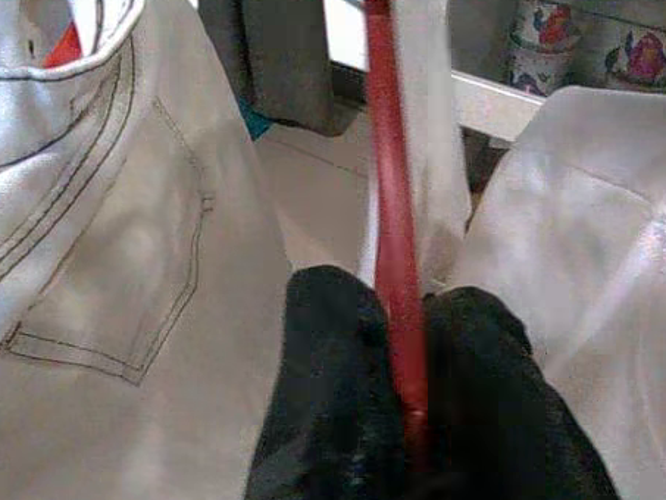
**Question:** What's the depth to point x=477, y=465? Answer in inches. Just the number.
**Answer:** 2.5

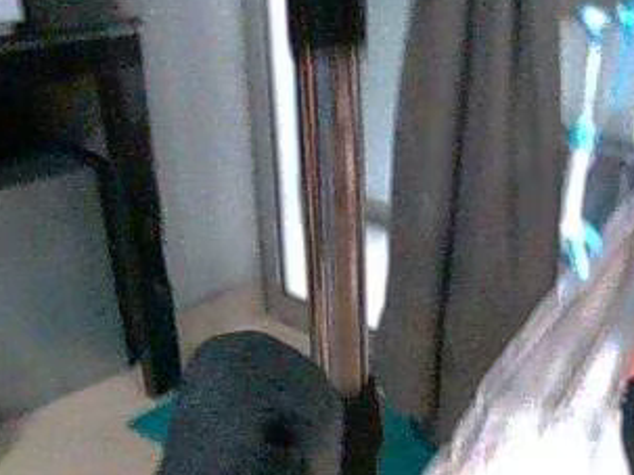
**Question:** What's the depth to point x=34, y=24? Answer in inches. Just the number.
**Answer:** 49.1

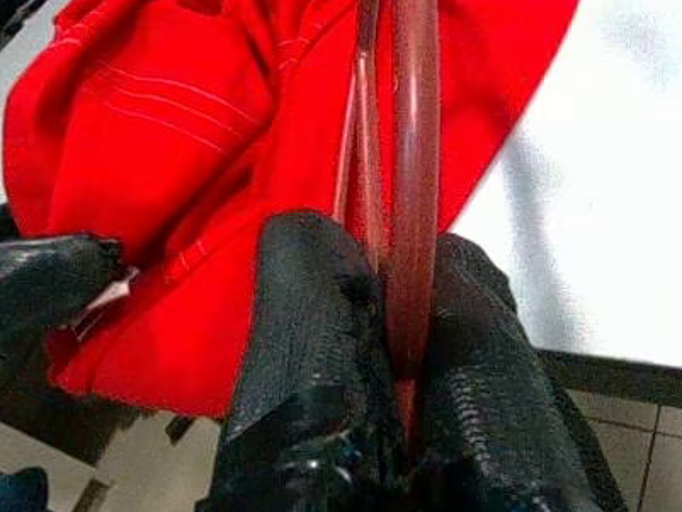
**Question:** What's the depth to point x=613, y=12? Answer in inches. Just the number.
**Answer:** 7.7

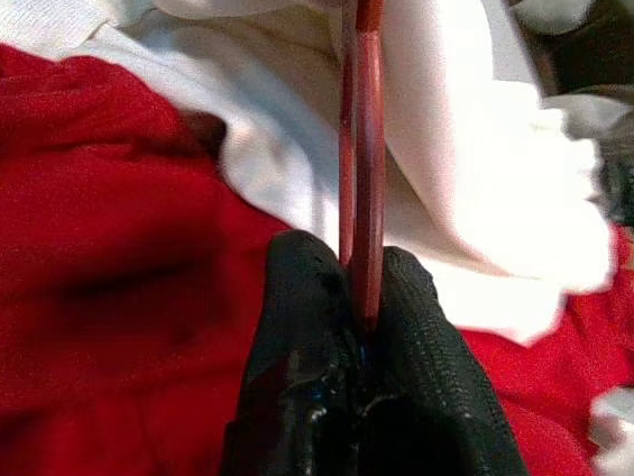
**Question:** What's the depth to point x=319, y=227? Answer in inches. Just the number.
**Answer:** 5.9

